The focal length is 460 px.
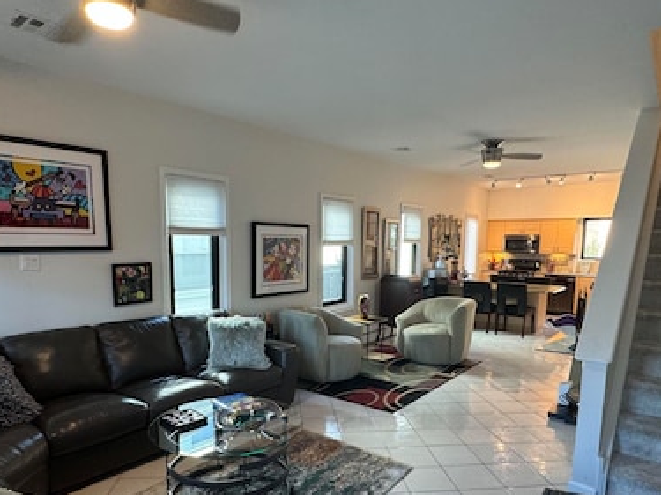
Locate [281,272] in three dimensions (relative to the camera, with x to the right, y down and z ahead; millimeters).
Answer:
(-539, 300, 4940)

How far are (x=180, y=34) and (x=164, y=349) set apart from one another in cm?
216

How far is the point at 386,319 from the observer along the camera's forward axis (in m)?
6.52

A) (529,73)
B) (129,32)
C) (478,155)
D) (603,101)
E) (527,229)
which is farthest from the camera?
(527,229)

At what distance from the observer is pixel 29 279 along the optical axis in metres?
3.07

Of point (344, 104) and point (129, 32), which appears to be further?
point (344, 104)

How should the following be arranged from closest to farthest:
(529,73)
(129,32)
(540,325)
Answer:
(129,32) < (529,73) < (540,325)

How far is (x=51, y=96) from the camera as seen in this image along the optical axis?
3.23m

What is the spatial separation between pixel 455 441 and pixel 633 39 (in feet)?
8.80

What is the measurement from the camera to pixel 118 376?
3110mm

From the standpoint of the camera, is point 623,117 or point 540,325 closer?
point 623,117

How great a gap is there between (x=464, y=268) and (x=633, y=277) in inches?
230

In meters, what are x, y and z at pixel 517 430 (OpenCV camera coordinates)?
(1.44, 1.44, 3.44)

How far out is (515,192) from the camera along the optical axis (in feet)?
31.3

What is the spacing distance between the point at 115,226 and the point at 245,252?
1313 mm

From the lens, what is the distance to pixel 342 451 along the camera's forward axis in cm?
301

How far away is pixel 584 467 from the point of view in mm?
2571

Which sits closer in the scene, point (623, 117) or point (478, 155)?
point (623, 117)

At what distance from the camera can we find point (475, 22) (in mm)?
2499

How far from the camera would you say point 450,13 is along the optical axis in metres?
2.40

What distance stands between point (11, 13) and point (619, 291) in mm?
3630

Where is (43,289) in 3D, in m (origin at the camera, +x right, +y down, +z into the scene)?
(-2.00, 0.31, 3.13)

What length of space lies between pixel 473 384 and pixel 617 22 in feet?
10.7
